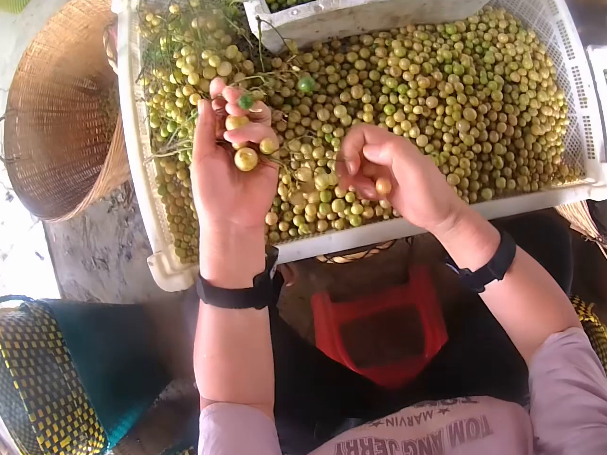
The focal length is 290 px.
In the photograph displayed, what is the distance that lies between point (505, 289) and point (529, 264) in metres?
0.036

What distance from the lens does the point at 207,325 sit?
0.275 meters

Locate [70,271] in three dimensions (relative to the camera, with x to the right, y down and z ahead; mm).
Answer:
(-1214, 192, 1132)

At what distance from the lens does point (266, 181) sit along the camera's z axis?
0.253 meters

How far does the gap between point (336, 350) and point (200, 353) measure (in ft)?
1.450

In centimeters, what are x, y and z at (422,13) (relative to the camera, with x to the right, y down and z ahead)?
(15.0, -30.0, 29.4)

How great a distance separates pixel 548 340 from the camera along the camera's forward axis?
0.699 feet

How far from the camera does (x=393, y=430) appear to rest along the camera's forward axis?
0.227 meters

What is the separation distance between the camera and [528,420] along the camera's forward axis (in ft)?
0.551

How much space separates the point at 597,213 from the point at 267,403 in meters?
0.854

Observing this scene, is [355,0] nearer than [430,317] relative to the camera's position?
Yes

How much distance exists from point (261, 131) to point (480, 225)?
21.9cm

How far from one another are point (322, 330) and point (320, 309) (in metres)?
0.117

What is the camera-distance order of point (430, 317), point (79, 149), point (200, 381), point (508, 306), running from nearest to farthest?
1. point (508, 306)
2. point (200, 381)
3. point (430, 317)
4. point (79, 149)

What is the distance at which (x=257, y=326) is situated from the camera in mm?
285

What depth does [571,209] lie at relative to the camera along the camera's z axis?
43.7 centimetres

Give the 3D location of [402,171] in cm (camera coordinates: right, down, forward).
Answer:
(7.9, -4.7, 22.4)

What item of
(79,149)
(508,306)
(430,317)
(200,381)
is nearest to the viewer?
(508,306)

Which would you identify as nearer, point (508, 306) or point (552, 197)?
point (508, 306)

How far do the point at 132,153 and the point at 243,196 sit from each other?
293mm

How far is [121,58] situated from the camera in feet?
1.221

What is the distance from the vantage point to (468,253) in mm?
257
